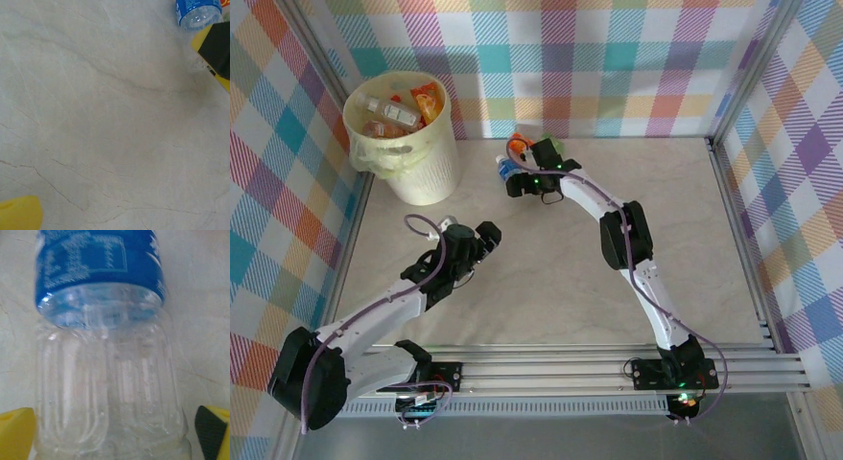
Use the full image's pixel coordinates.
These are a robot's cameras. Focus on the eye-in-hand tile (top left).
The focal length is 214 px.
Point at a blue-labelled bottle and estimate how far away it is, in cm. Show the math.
Position in the image: (197, 10)
Edge pixels: (176, 12), (222, 12)
Size in pixels = 222 - 176 = 46 px
Actual size ≈ 6.6 cm
Depth = focal length · actual size / size in pixels = 214 · 6.6 / 46 = 30.7 cm
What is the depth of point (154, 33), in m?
0.295
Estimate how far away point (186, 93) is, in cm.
31.9
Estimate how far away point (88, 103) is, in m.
0.216
